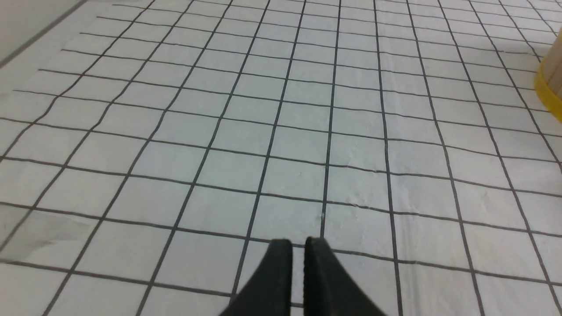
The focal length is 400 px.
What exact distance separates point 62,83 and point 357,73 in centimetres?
28.3

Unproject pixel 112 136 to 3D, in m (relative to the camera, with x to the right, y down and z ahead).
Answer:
(-0.135, -0.021, 0.315)

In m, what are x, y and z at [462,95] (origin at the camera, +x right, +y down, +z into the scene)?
(0.179, -0.067, 0.398)

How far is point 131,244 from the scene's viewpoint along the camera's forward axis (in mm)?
245

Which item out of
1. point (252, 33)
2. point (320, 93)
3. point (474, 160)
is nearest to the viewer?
point (474, 160)

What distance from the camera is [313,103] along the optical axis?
1.208 ft

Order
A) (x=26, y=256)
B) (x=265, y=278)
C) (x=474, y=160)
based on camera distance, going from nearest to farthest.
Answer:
(x=265, y=278) → (x=26, y=256) → (x=474, y=160)

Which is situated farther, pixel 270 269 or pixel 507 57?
pixel 507 57

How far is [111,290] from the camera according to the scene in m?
0.223

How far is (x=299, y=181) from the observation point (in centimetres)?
29.4

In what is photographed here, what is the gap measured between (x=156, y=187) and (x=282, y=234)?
9.5 centimetres

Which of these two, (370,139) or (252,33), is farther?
(252,33)

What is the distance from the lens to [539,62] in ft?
1.521

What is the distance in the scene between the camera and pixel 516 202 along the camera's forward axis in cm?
29.5

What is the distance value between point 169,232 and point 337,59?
0.894 feet

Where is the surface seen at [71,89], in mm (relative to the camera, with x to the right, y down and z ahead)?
(-189, -66, 357)

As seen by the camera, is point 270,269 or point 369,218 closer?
point 270,269

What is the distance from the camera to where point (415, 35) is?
48.9cm

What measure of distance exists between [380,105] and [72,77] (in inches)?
11.37

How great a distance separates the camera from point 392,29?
49.9 centimetres

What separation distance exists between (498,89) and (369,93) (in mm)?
141

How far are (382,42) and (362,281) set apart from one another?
323 mm

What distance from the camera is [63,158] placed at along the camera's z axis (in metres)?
0.295
